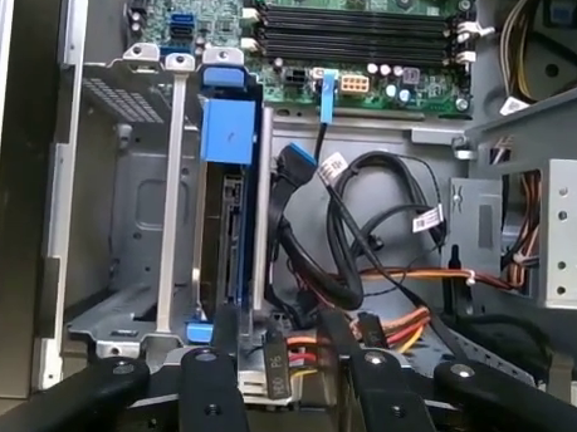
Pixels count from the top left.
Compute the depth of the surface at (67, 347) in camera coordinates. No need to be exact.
19 cm

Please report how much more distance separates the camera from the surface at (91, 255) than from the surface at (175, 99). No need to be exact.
8 cm

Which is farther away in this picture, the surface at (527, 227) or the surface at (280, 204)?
The surface at (527, 227)

